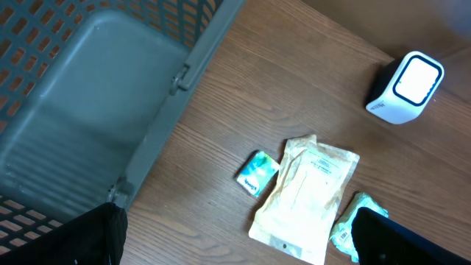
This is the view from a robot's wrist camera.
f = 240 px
Prompt: Is the white barcode scanner or the pale green packet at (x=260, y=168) bigger in real life?
Response: the white barcode scanner

Prompt: quick one: does the pale green packet move right or left to get to the white barcode scanner?
Response: right

Prompt: To land on the white barcode scanner, should the pale green packet move up or down on screen?
Response: up

Prompt: Judging by the photo, is the beige pouch more to the left or more to the right than the white barcode scanner?
Response: left

Prompt: Image question: is the white barcode scanner up or down from the beige pouch?
Response: up

